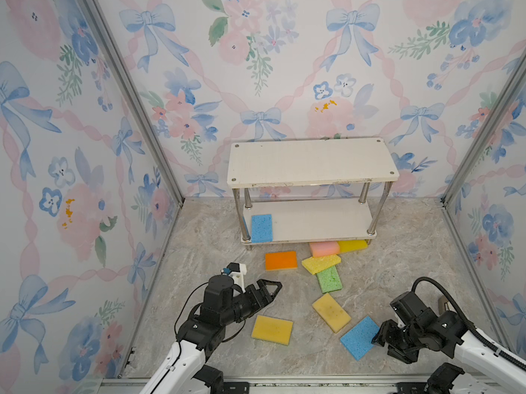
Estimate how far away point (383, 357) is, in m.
0.823
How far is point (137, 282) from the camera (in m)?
0.956
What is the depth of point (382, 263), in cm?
102.8
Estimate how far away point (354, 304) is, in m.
0.929
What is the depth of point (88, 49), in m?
0.734
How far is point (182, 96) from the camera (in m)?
0.920
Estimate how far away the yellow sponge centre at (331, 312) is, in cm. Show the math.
True size: about 12.1 cm
Opposite edges: (317, 298), (345, 326)
Size in the image = sqrt((345 - 317)^2 + (326 - 298)^2) = 40 px
Focal length: about 280 px
Distance = focal length * true size / size in the image = 280 * 12.1 / 40 = 84.7 cm
